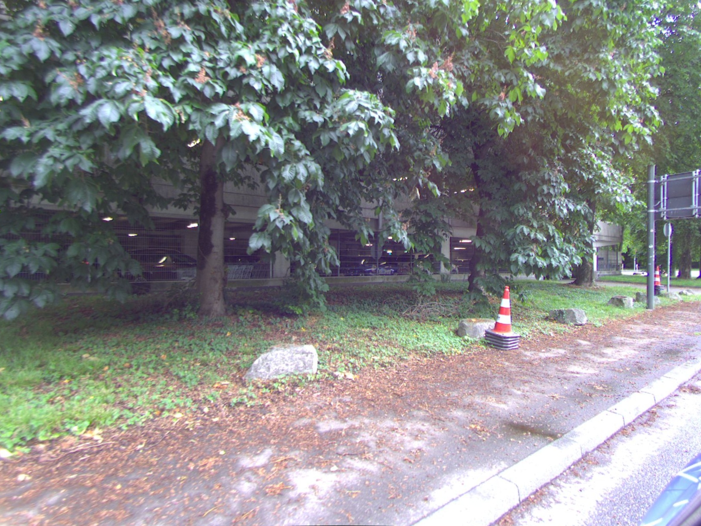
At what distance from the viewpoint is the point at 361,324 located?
7.59 m

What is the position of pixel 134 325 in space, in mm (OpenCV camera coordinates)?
(-3053, 847, 6086)

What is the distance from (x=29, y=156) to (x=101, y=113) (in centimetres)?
123

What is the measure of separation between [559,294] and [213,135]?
13744mm

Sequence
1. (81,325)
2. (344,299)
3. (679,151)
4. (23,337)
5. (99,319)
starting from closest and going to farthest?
(23,337) < (81,325) < (99,319) < (344,299) < (679,151)

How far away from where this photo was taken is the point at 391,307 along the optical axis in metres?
10.0

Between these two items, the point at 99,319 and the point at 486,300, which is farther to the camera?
the point at 486,300

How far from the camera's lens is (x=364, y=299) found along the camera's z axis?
1058 centimetres

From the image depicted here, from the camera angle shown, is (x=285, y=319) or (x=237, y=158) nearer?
(x=237, y=158)

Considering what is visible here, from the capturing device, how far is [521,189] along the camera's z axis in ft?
29.5

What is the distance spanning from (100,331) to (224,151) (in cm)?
371

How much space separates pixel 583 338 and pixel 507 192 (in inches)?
142

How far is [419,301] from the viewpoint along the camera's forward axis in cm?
1028

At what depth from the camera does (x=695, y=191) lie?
12.8 meters

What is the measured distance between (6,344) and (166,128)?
3723 millimetres

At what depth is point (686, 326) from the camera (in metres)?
9.67

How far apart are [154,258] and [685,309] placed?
1487 centimetres

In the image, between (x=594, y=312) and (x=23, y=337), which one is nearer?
(x=23, y=337)

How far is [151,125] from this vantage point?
9.67 feet

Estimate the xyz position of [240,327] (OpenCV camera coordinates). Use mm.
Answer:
(-1651, 923, 6492)

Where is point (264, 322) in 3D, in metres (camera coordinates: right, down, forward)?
(-1.37, 0.91, 6.89)

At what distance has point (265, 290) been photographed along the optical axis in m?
12.0

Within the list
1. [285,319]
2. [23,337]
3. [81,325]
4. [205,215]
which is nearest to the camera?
[23,337]
